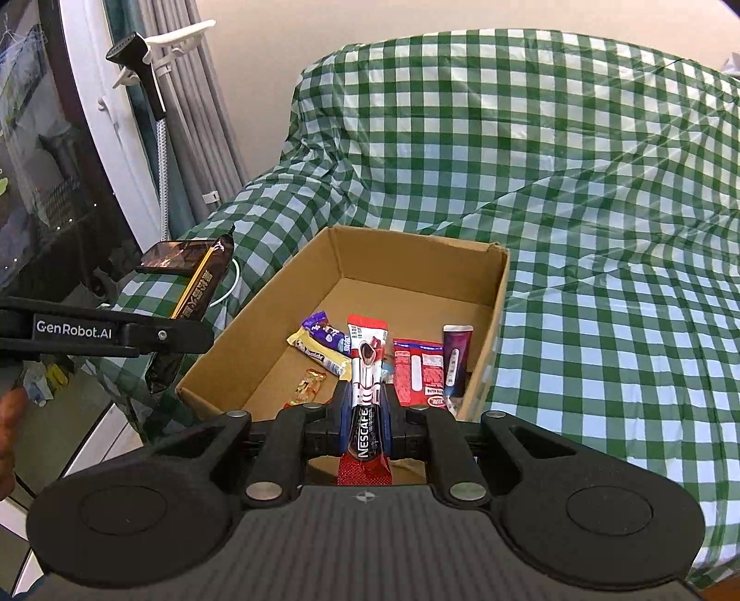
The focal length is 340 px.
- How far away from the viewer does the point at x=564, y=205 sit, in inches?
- 22.1 in
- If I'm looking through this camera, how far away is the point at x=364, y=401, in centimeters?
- 12.8 cm
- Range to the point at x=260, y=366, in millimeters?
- 443 mm
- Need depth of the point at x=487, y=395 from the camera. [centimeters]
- 40.7 cm
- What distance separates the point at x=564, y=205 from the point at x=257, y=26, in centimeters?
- 95.6 cm
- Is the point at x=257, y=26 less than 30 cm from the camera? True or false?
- False
